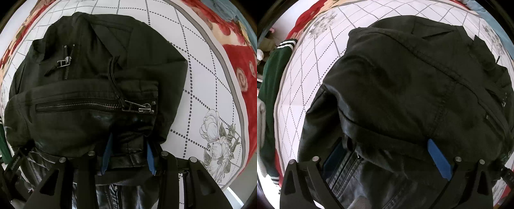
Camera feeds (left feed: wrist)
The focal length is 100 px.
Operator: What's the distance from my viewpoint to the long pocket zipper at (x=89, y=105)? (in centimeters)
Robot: 8.9
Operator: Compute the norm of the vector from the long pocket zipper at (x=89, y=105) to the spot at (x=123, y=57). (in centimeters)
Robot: 6.6
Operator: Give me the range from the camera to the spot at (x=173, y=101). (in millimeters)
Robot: 101
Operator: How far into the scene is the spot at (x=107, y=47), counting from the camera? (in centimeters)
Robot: 10.2
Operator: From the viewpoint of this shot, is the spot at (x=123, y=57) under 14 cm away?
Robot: yes
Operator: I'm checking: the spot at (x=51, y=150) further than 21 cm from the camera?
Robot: no
